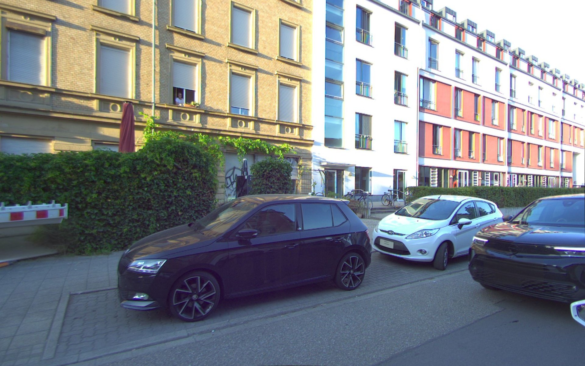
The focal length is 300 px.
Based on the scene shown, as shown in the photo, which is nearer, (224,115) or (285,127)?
(224,115)

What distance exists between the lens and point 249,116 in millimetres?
16247

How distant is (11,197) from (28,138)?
7639 millimetres

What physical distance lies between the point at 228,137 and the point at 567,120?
49702 mm

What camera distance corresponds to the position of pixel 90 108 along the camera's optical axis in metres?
12.5

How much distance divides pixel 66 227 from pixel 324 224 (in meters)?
5.68

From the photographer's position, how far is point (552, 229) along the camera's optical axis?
12.9 feet

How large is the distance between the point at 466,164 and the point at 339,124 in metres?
15.2

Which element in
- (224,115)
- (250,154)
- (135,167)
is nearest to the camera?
(135,167)

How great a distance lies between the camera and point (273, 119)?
55.8 feet

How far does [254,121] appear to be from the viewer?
16457mm

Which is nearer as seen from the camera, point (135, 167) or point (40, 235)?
point (40, 235)

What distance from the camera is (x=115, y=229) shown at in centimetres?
696

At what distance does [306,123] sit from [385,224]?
12361mm

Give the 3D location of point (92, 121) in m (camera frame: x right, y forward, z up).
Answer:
(-8.46, 12.56, 2.54)

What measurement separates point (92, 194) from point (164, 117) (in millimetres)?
8116

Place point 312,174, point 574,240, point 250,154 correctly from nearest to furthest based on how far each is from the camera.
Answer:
1. point 574,240
2. point 250,154
3. point 312,174

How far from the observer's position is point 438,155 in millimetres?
25620

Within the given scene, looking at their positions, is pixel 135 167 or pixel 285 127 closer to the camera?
pixel 135 167

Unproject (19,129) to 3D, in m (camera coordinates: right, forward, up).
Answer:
(-10.40, 11.32, 2.02)

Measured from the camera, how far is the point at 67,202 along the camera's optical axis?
6.46 meters

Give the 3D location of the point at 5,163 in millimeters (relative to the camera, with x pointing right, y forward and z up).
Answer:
(-5766, 5969, 416)

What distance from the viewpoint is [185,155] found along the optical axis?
25.4ft
